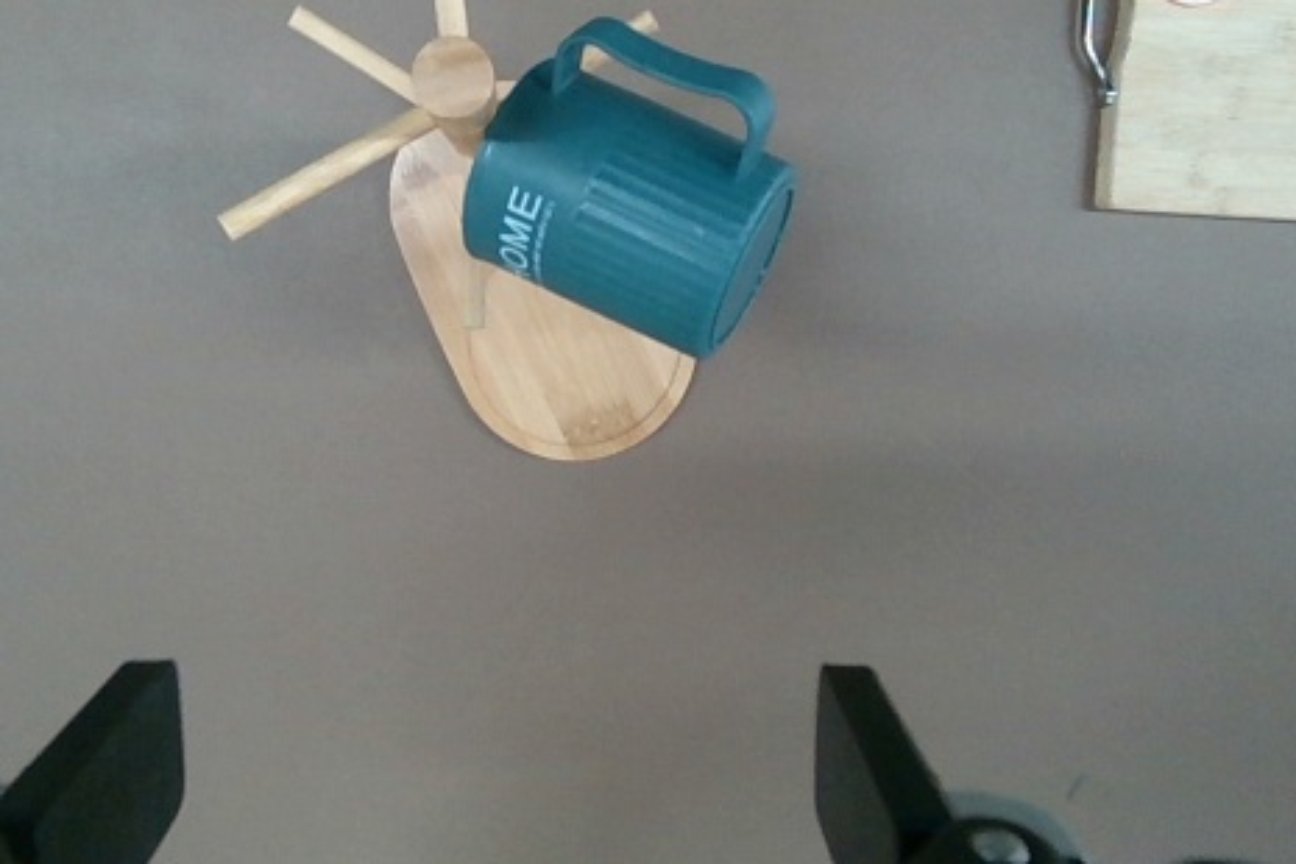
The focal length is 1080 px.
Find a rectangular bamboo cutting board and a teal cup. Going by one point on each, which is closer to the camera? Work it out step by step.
Rectangular bamboo cutting board: pixel (1230, 115), depth ~ 60.7 cm
Teal cup: pixel (648, 213), depth ~ 35.4 cm
Compare the depths: 35.4 < 60.7
Answer: teal cup
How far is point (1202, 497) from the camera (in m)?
0.642
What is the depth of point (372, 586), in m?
0.623
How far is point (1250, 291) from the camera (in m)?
0.633
